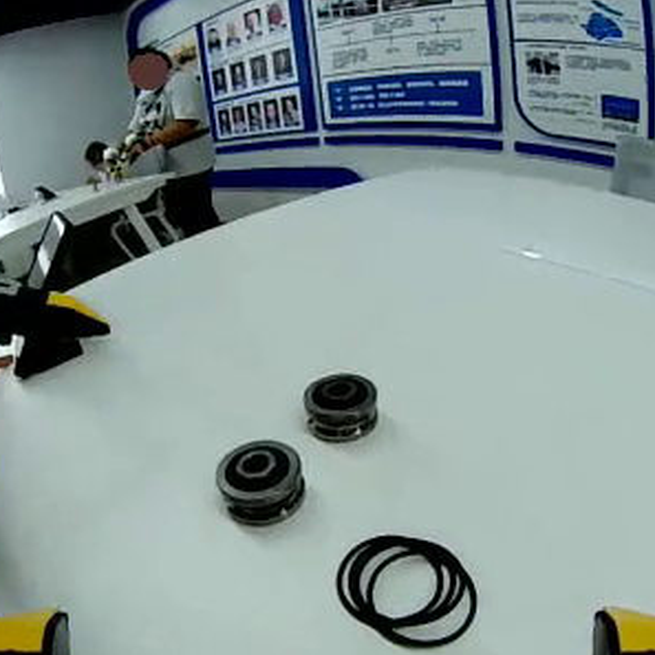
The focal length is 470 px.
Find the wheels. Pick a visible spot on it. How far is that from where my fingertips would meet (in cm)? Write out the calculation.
Where the fingertips would meet: at (344, 612), depth ≈ 12.5 cm
Wheels: at (261, 484), depth ≈ 20.8 cm
Ahead = object depth - fingertip depth = 20.8 - 12.5 = 8.3 cm
Right of the fingertips ≈ -3.5 cm
Down from the fingertips ≈ -2.3 cm
Straight-line distance = √(ahead² + right² + down²) = √(8.3² + (-3.5)² + (-2.3)²) = 9.3 cm
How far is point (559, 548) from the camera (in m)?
0.182
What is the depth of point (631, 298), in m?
0.379
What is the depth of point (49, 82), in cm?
286.8
